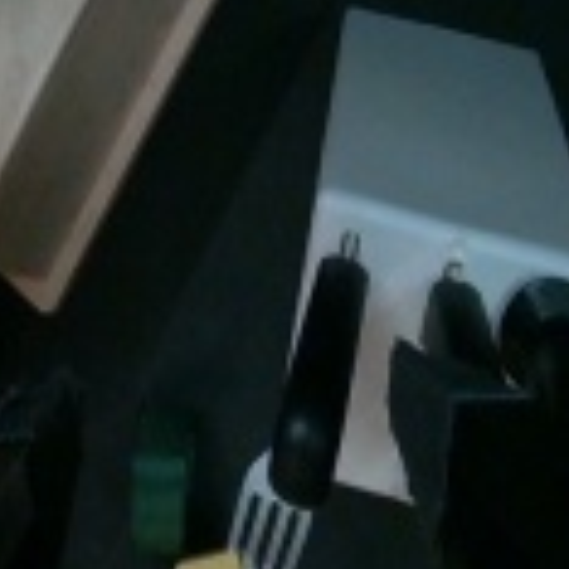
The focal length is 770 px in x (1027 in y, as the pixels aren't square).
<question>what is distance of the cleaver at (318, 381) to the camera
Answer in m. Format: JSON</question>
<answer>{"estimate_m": 0.142}</answer>
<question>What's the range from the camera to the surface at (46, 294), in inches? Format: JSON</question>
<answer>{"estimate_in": 12.3}</answer>
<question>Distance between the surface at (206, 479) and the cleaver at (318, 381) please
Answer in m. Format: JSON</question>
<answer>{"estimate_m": 0.177}</answer>
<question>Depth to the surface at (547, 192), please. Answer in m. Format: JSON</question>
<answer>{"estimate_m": 0.208}</answer>
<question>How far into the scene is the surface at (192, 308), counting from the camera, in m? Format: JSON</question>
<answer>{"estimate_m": 0.315}</answer>
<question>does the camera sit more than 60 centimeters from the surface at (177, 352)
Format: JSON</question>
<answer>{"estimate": false}</answer>
